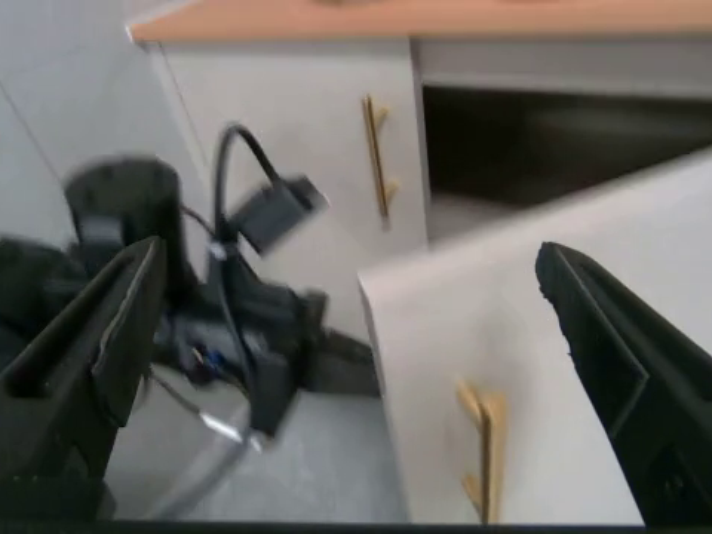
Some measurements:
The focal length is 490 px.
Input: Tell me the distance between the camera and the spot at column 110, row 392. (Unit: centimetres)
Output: 8.2 cm.
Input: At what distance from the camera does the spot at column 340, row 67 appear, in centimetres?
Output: 50.5 cm.
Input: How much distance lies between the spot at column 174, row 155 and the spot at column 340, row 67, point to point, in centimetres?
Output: 36.3 cm.
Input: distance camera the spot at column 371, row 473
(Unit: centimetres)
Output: 87.6 cm.
